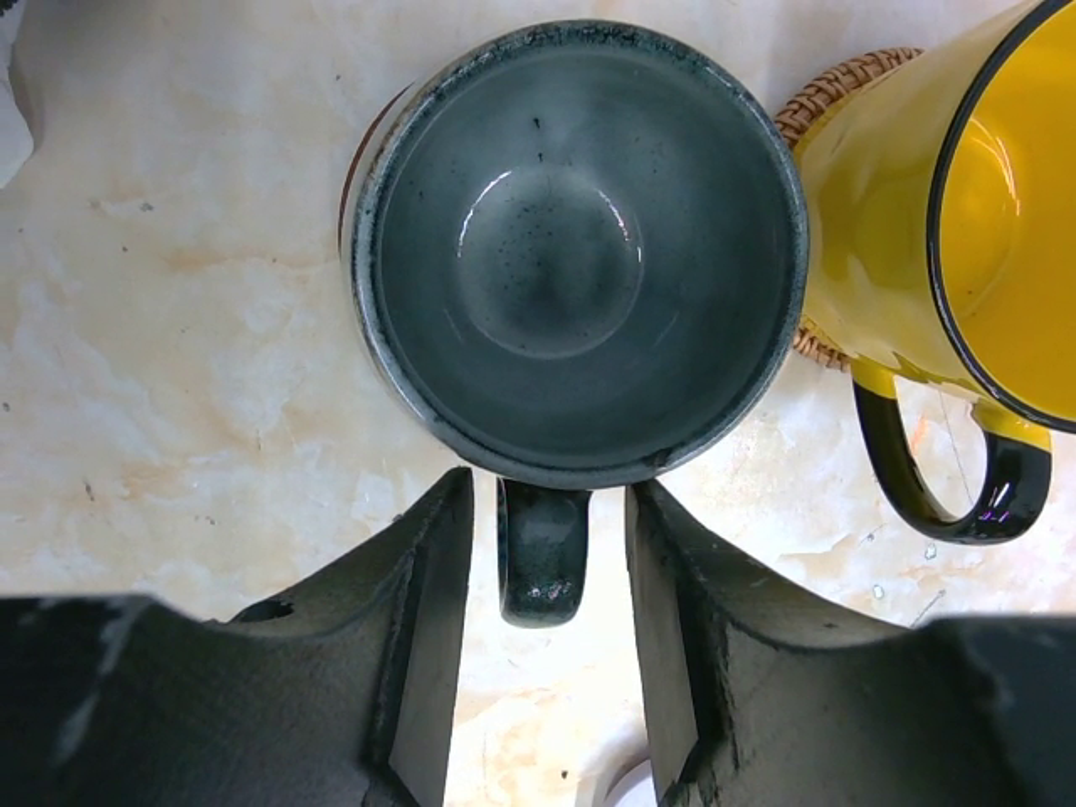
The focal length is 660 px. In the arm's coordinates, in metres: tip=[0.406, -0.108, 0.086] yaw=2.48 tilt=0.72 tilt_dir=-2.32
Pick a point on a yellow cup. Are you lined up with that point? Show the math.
Yellow cup: at (938, 175)
Where the gripper would land, going straight down: (550, 489)
Gap right in the image ≈ 0.068 m
Gap up in the image ≈ 0.063 m
Image right, in the arm's axes = (cos(yaw), sin(yaw)) = (cos(2.48), sin(2.48)) = (-0.789, 0.614)
Image up, in the arm's axes = (-sin(yaw), cos(yaw)) = (-0.614, -0.789)
Move = gap right × image right + gap up × image up = 0.068 × (-0.789, 0.614) + 0.063 × (-0.614, -0.789) = (-0.092, -0.008) m
Goal = tip + move = (0.406, -0.108) + (-0.092, -0.008) = (0.314, -0.116) m
Distance to move = √((-0.092)² + (-0.008)²) = 0.092 m
Lined up (within 0.02 m)? 0.092 ≥ 0.02, so no
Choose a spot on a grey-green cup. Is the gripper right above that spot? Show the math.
Grey-green cup: at (574, 222)
Where the gripper would land, going straight down: (550, 489)
Gap right in the image ≈ 0.004 m
Gap up in the image ≈ 0.056 m
Image right, in the arm's axes = (cos(yaw), sin(yaw)) = (cos(2.48), sin(2.48)) = (-0.789, 0.614)
Image up, in the arm's axes = (-sin(yaw), cos(yaw)) = (-0.614, -0.789)
Move = gap right × image right + gap up × image up = 0.004 × (-0.789, 0.614) + 0.056 × (-0.614, -0.789) = (-0.038, -0.042) m
Goal = tip + move = (0.406, -0.108) + (-0.038, -0.042) = (0.368, -0.150) m
Distance to move = √((-0.038)² + (-0.042)²) = 0.057 m
Lined up (within 0.02 m)? 0.057 ≥ 0.02, so no
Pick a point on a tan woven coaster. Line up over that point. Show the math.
Tan woven coaster: at (812, 96)
Where the gripper would land, going straight down: (550, 489)
Gap right in the image ≈ 0.083 m
Gap up in the image ≈ 0.102 m
Image right, in the arm's axes = (cos(yaw), sin(yaw)) = (cos(2.48), sin(2.48)) = (-0.789, 0.614)
Image up, in the arm's axes = (-sin(yaw), cos(yaw)) = (-0.614, -0.789)
Move = gap right × image right + gap up × image up = 0.083 × (-0.789, 0.614) + 0.102 × (-0.614, -0.789) = (-0.128, -0.030) m
Goal = tip + move = (0.406, -0.108) + (-0.128, -0.030) = (0.278, -0.138) m
Distance to move = √((-0.128)² + (-0.030)²) = 0.131 m
Already lined up (within 0.02 m)? 0.131 ≥ 0.02, so no
